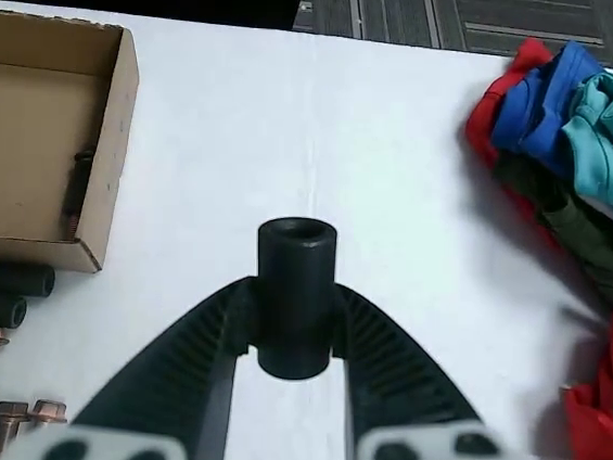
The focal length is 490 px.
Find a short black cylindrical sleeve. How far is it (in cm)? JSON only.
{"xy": [296, 295], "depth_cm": 12.5}
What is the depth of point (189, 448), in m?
0.078
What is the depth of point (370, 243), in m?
0.344
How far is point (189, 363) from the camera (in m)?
0.100
